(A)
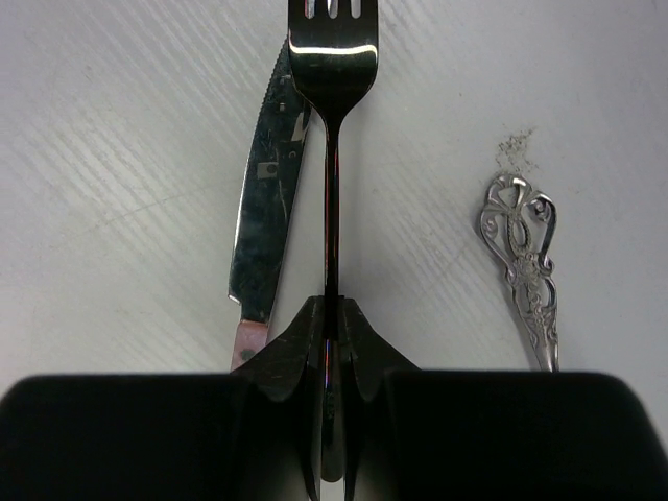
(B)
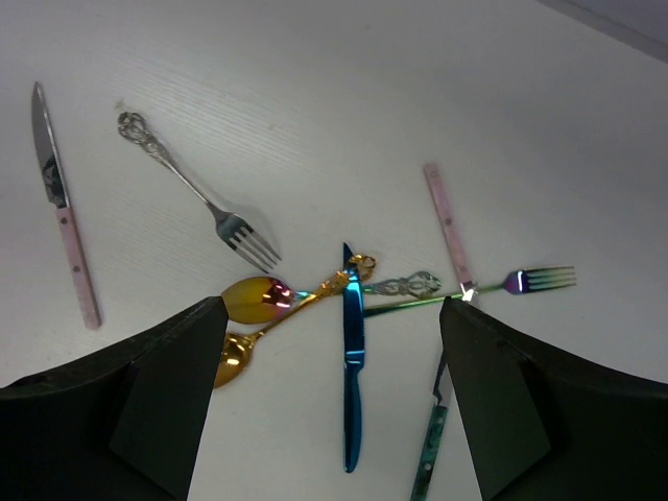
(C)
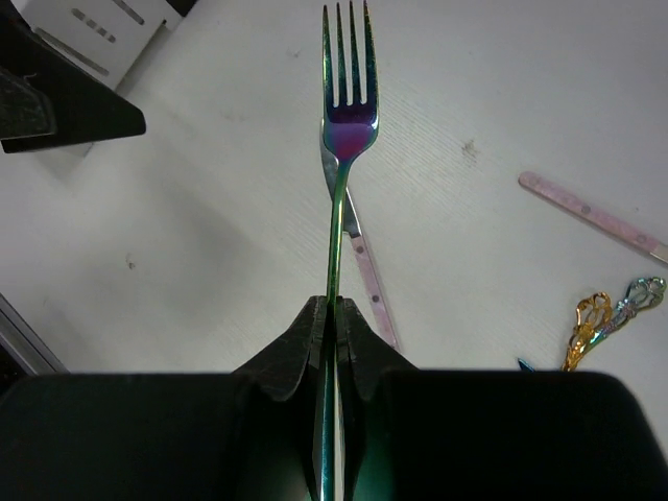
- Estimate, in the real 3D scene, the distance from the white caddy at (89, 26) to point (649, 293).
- That's roughly 20.8 inches.
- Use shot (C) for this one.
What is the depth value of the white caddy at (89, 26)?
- Its depth is about 14.3 inches.
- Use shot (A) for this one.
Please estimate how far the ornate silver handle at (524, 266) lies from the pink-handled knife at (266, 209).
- ~3.7 inches
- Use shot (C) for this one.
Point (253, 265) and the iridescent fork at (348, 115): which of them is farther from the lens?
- It's point (253, 265).
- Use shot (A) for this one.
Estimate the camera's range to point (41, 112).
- That's 5.2 inches.
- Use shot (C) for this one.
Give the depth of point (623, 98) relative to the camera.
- It's about 13.3 inches away.
